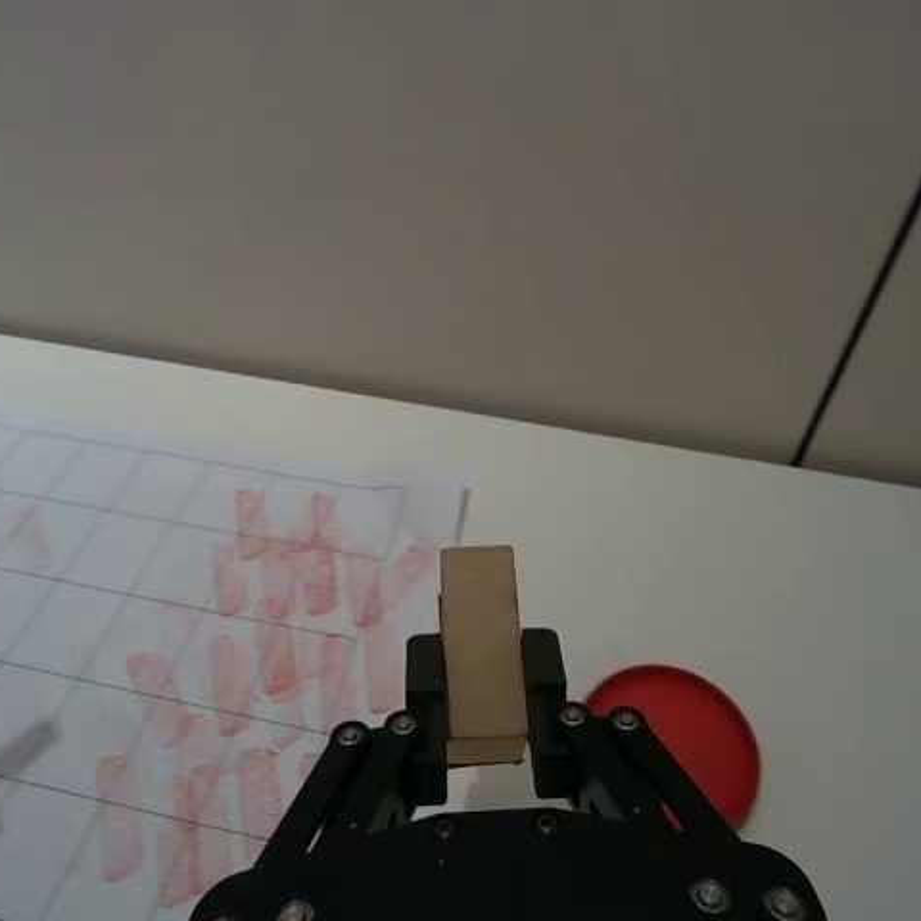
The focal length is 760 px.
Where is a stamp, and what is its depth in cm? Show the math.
Position in the image: (478, 647)
Opposite edges: (475, 548), (488, 764)
Size in the image = sqrt((488 - 475)^2 + (764 - 548)^2) = 216 px
Physical size ≈ 4.7 cm
Distance from the camera = focal length * physical size / size in the image = 760 * 4.7 / 216 = 16.5 cm
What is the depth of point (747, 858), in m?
0.104
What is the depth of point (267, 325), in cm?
40.5
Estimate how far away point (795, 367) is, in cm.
36.2
